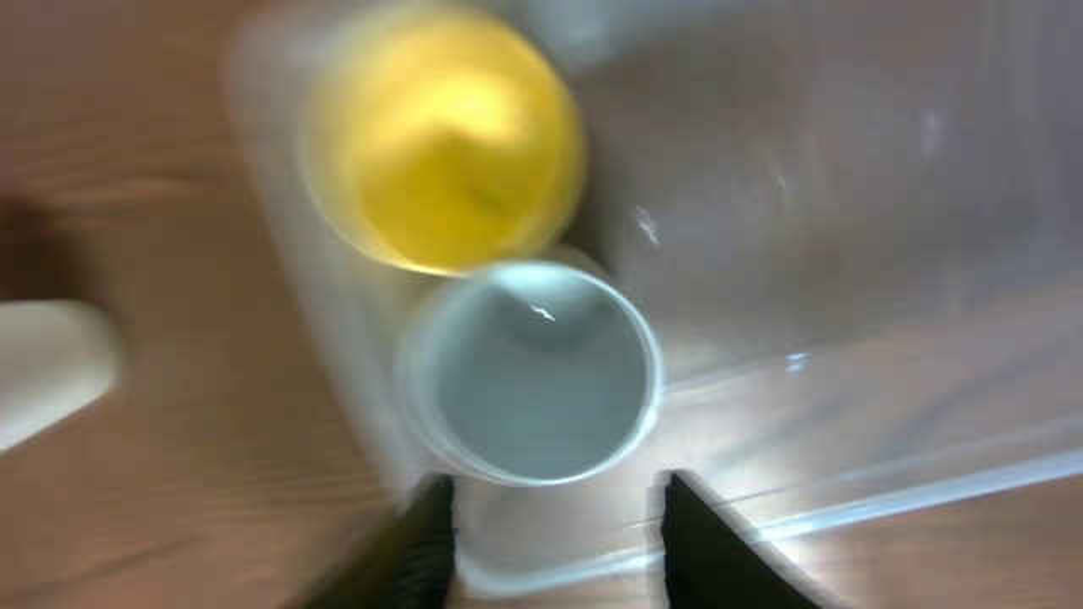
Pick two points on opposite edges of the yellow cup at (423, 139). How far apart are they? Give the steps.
Physical size ≈ 13.4 cm
Edge pixels: (310, 134), (584, 147)
Apparent size = √((584 - 310)² + (147 - 134)²) = 274 px
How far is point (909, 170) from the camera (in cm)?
23.4
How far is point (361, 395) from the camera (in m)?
0.289
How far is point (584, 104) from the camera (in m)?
0.246
